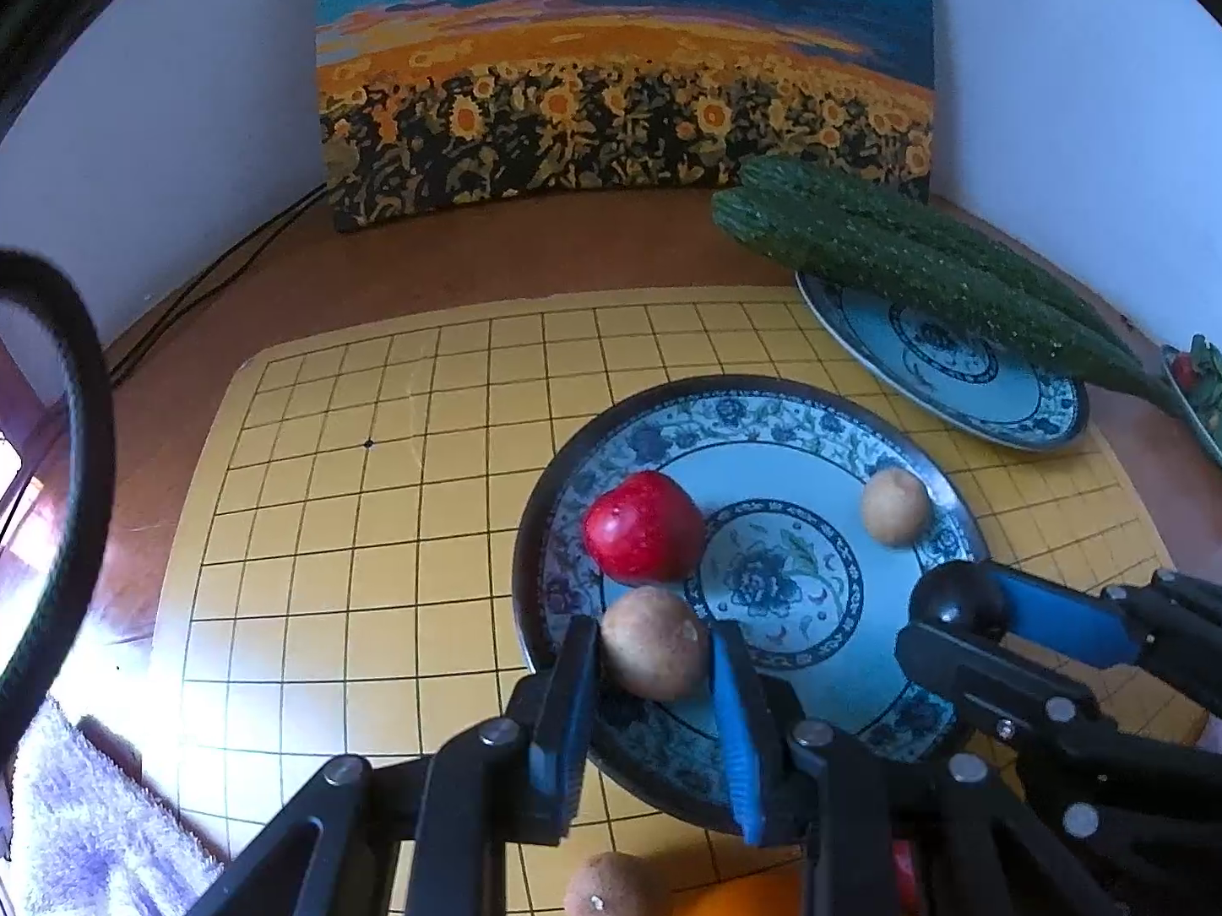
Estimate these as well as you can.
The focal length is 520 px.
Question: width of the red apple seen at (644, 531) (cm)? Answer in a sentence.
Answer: The width of the red apple seen at (644, 531) is 2.9 centimetres.

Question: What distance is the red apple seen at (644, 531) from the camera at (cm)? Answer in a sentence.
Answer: The depth of the red apple seen at (644, 531) is 12.6 centimetres.

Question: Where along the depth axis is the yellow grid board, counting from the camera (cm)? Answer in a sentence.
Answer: The distance from the camera to the yellow grid board comes out to 13.7 centimetres.

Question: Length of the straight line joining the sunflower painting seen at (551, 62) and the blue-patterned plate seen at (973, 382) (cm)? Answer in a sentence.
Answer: As the crow flies, the sunflower painting seen at (551, 62) to the blue-patterned plate seen at (973, 382) is 32.4 centimetres.

